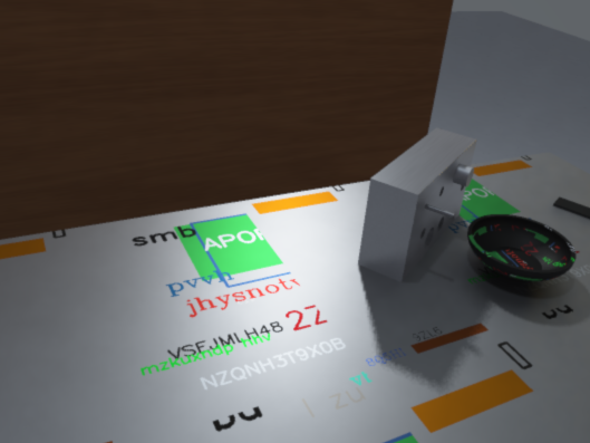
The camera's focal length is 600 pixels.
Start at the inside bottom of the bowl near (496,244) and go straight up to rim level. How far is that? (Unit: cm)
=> ~2.9 centimetres
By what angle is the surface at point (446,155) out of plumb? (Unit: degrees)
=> ~90 degrees
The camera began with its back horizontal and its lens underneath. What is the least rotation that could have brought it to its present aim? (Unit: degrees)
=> ~59 degrees
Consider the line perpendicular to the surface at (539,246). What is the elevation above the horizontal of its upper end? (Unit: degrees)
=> ~53 degrees
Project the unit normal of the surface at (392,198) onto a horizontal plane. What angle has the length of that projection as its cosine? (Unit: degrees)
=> ~0 degrees
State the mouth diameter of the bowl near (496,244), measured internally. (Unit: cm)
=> ~11.6 centimetres
